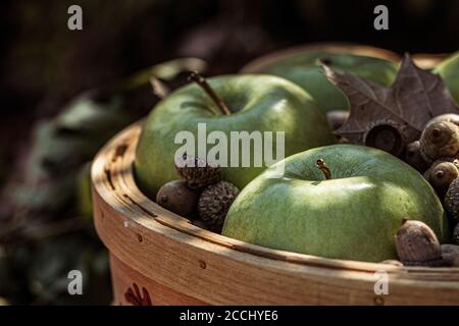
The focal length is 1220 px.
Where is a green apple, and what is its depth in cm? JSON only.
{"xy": [335, 204], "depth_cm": 41.5}
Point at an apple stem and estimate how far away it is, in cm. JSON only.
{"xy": [209, 92], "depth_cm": 49.9}
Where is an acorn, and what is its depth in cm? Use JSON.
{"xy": [216, 204], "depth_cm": 45.8}
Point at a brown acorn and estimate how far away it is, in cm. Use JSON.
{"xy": [417, 245], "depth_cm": 40.1}
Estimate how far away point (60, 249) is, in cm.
65.5
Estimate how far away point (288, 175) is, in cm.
44.1
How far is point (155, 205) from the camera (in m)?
0.459
